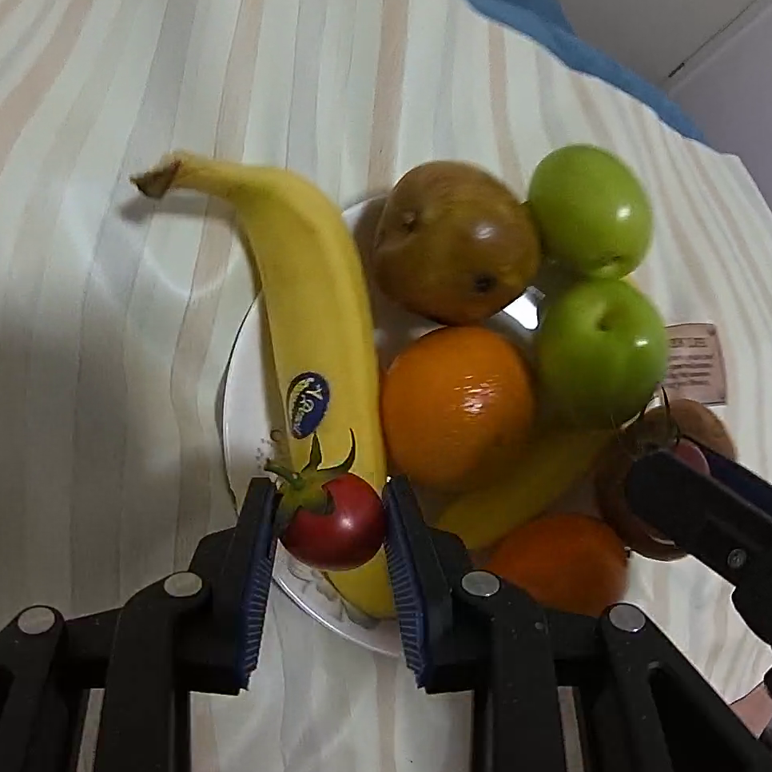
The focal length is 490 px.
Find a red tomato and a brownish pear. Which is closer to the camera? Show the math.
Red tomato: pixel (343, 536), depth ≈ 11.1 cm
Brownish pear: pixel (458, 247), depth ≈ 15.7 cm
Compare the depths: 11.1 < 15.7
Answer: red tomato
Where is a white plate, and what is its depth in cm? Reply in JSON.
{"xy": [249, 410], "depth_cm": 17.3}
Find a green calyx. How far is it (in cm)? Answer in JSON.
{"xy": [303, 489], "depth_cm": 11.8}
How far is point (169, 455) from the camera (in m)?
0.16
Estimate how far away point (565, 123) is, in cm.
22.1
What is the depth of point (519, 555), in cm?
16.0
